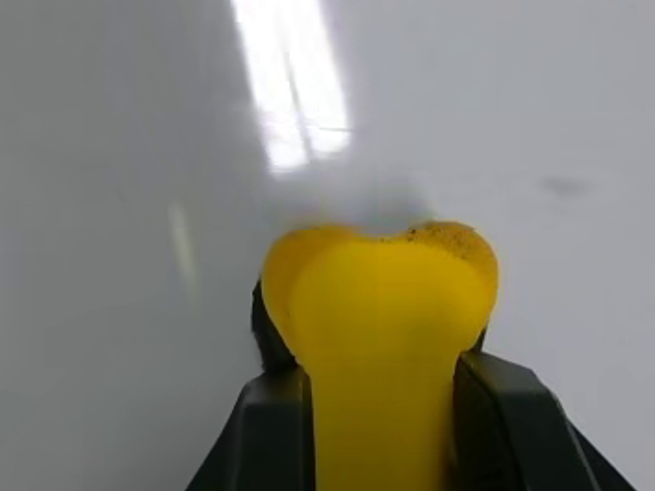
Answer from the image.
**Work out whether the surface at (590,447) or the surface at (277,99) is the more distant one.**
the surface at (277,99)

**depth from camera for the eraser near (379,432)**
roughly 9.1 cm

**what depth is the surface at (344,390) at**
roughly 9.1 cm

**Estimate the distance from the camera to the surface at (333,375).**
roughly 9.1 cm

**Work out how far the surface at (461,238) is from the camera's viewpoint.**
roughly 10.5 cm

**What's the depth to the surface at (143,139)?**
roughly 11.6 cm

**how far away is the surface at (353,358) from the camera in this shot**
roughly 9.2 cm

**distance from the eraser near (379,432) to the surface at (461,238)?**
roughly 3.1 cm

